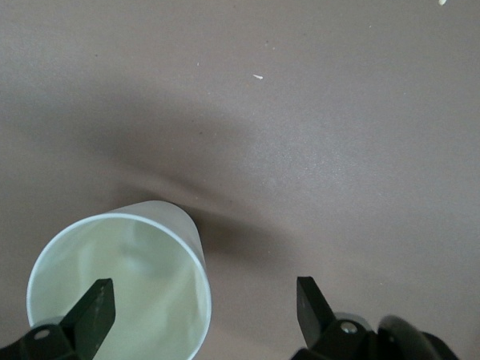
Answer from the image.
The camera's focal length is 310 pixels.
Prompt: In the image from the wrist camera, what shift lines the gripper up on the cup?
Response: 4.2 cm left and 0.4 cm up

Prompt: Is the cup still farther away than 6 cm along the line the tool tip is pointing?
Response: No

